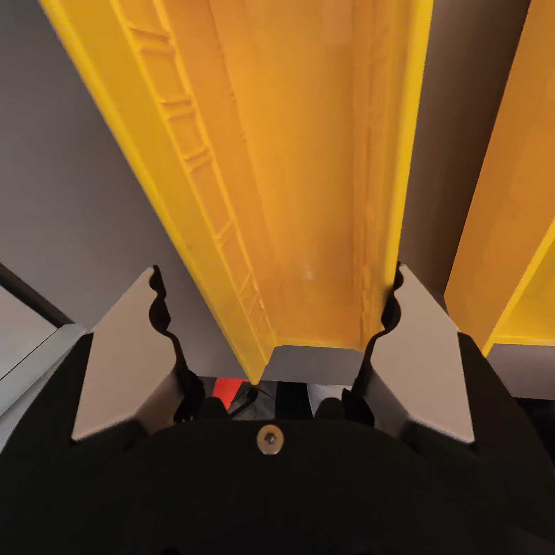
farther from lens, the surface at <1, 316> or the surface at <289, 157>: The surface at <1, 316>
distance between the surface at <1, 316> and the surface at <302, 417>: 103.0 inches
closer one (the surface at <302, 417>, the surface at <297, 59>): The surface at <297, 59>
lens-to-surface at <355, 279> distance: 8.1 inches
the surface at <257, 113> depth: 6.5 inches
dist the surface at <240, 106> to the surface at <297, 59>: 1.8 inches
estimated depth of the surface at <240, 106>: 6.4 inches
